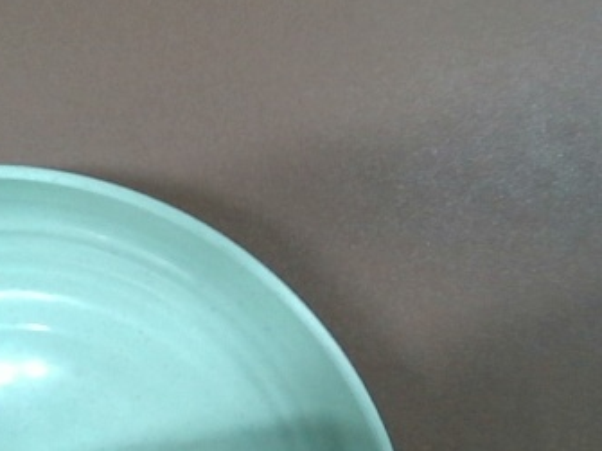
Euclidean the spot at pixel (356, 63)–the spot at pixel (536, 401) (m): 0.10
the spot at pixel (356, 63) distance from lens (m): 0.19
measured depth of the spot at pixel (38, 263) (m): 0.17
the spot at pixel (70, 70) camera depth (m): 0.18
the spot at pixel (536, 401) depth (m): 0.19
